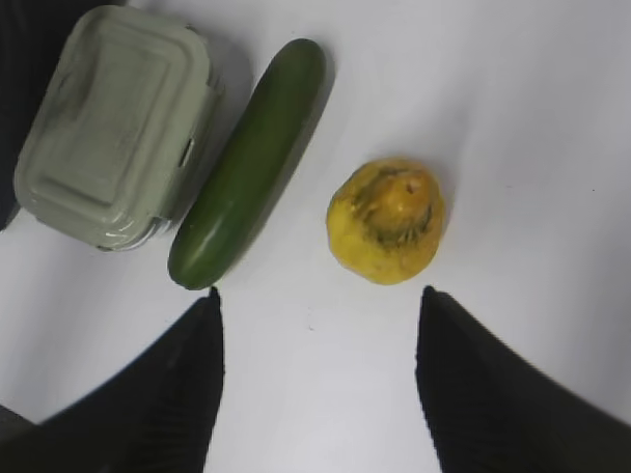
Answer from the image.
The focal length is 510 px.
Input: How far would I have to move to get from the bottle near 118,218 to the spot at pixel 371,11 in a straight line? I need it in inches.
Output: Not in this picture.
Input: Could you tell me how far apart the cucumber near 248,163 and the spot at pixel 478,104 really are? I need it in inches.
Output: 6.0 inches.
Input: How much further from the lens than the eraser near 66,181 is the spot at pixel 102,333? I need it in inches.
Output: No eraser in this image.
